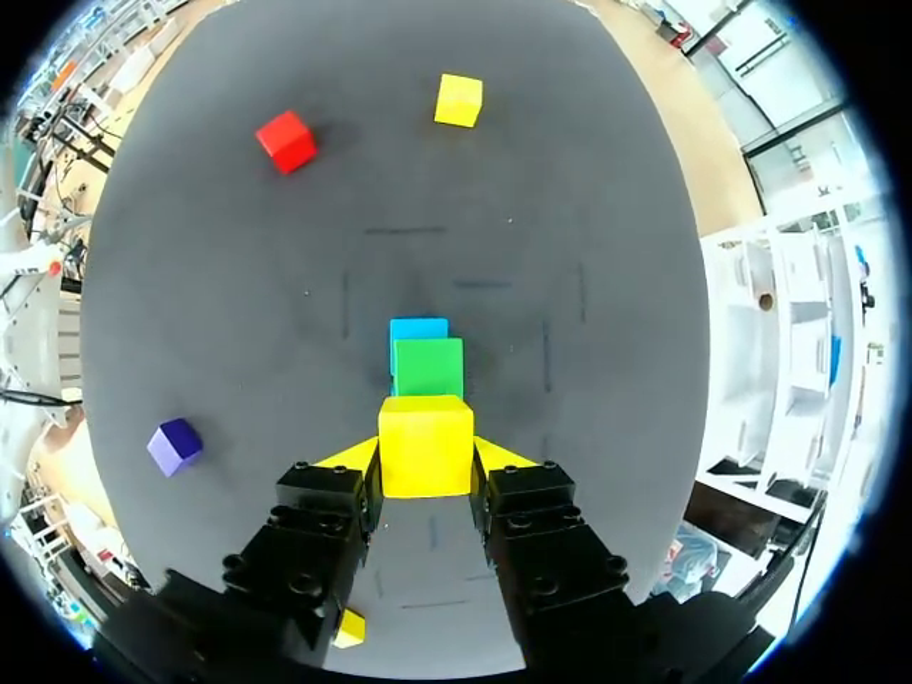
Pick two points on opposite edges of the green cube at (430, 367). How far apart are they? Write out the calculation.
True size ≈ 2.7 cm
Opposite edges: (396, 367), (462, 367)
Size in pixels = 462 - 396 = 66 px
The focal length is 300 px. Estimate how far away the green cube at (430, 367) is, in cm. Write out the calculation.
Depth = focal length × true size / size in pixels = 300 × 2.7 / 66 = 12.3 cm
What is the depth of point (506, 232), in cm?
18.9
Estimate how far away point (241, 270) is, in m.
0.171
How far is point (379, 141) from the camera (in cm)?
18.3
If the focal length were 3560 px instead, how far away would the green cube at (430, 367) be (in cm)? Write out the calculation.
Depth = focal length × true size / size in pixels = 3560 × 2.7 / 66 = 145.6 cm
